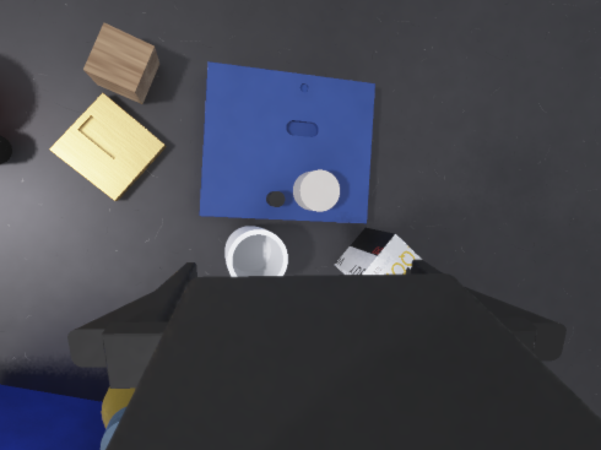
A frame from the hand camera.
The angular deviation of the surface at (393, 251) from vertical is 89°.
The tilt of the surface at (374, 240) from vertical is 0°.
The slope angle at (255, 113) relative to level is 0°.
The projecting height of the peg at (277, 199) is 1.5 cm.
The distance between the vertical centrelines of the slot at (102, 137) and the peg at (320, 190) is 17.6 cm.
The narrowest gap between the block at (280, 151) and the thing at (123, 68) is 4.0 cm.
